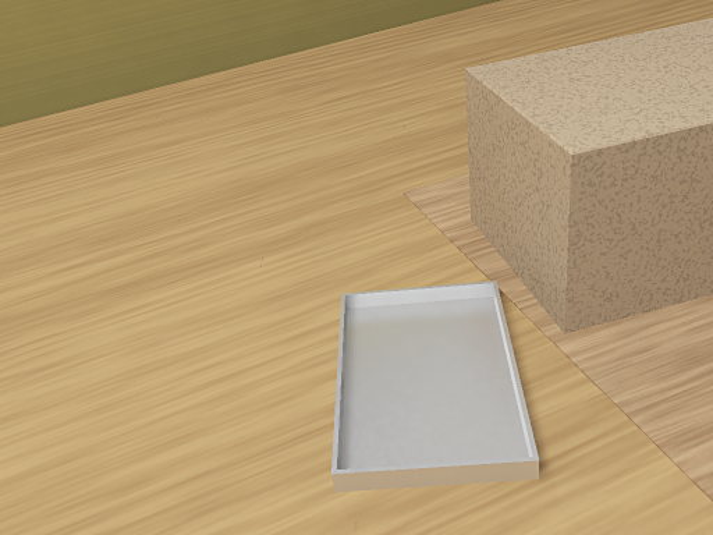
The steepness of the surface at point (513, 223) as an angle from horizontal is 90°.
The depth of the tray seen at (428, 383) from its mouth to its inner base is 0.3 inches.
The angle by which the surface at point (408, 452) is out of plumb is 90°.
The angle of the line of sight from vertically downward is 57°.
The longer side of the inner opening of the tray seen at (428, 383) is 4.4 inches.
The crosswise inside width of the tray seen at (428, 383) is 2.8 inches.
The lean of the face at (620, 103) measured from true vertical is 90°.
